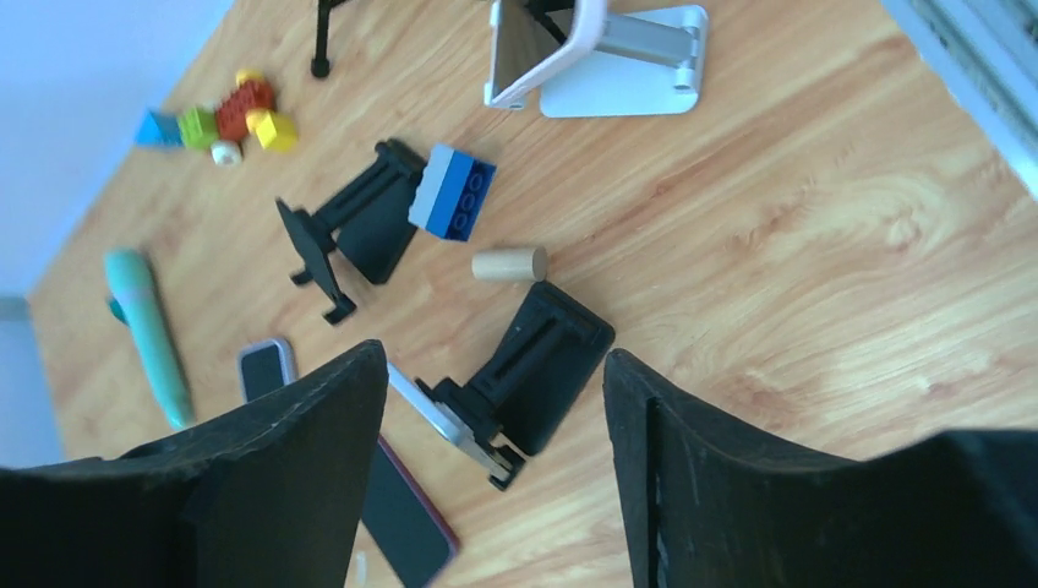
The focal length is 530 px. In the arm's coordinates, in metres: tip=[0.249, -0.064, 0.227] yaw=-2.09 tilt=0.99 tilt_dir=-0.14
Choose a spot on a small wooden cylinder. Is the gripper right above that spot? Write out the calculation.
Small wooden cylinder: pixel (508, 262)
Where the gripper would land: (675, 321)
Offset right in the image ≈ -0.110 m
Offset up in the image ≈ 0.041 m
Image right, in the arm's axes = (cos(yaw), sin(yaw)) = (cos(-2.09), sin(-2.09)) = (-0.496, -0.868)
Image up, in the arm's axes = (-sin(yaw), cos(yaw)) = (0.868, -0.496)
Move = offset right × image right + offset up × image up = -0.110 × (-0.496, -0.868) + 0.041 × (0.868, -0.496) = (0.090, 0.075) m
Target = tip + move = (0.249, -0.064) + (0.090, 0.075) = (0.339, 0.011) m
Length of the move = √(0.090² + 0.075²) = 0.117 m
Lined up (within 0.02 m)? 0.117 ≥ 0.02, so no
